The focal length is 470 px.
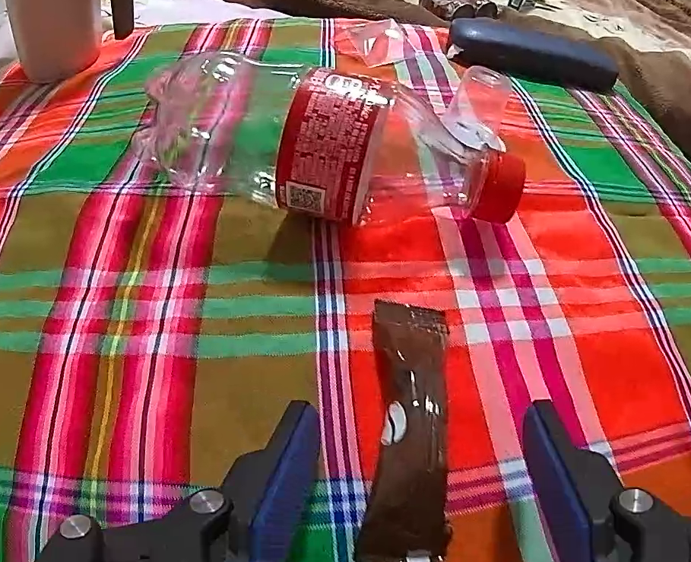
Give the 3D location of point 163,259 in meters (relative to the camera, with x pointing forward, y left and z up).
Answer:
(0.174, 0.072, 0.008)

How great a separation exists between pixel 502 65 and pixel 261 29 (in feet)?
0.63

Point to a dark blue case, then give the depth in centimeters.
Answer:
(531,53), 30.9 centimeters

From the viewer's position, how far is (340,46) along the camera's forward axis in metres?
0.32

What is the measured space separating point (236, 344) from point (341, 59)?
0.23m

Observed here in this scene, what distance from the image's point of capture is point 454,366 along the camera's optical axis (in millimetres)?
150

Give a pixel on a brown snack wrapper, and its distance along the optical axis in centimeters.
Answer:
[411,433], 12.1 centimeters

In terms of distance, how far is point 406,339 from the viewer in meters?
0.15

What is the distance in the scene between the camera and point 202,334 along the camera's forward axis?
15.3 cm

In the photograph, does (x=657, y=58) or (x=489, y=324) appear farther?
(x=657, y=58)

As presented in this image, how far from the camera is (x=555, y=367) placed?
150 mm

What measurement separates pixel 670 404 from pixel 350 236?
0.466 ft

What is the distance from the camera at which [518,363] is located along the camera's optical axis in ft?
0.49

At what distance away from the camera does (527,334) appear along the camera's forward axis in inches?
6.28

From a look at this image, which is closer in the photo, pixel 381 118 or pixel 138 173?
pixel 381 118

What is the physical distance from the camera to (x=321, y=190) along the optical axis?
0.532 ft

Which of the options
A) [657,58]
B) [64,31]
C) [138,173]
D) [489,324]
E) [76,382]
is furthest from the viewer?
[657,58]

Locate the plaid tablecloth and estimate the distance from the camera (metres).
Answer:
(581, 334), 0.160 metres

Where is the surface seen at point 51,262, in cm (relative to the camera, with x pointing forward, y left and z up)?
(16.8, 12.4, 0.8)

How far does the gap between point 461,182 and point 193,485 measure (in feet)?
0.46

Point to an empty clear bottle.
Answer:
(347, 148)
